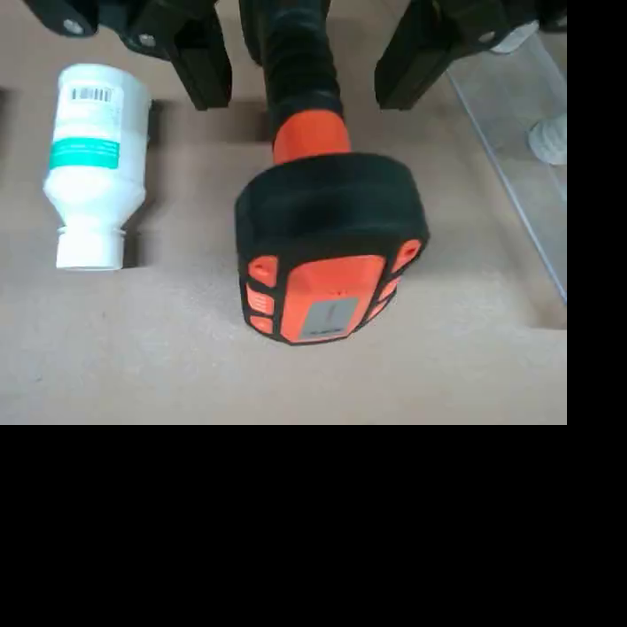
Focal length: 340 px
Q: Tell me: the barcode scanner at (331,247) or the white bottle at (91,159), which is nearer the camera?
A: barcode scanner
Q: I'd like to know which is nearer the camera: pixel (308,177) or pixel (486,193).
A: pixel (308,177)
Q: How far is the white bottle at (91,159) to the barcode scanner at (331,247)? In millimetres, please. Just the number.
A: 121
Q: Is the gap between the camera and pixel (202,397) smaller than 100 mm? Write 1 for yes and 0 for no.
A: 0
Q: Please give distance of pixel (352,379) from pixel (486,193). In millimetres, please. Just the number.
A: 136
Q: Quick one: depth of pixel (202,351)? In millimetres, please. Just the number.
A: 178
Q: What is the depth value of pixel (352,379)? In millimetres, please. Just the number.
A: 178
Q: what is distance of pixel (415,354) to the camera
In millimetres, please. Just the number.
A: 183
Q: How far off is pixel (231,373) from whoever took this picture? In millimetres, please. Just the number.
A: 176
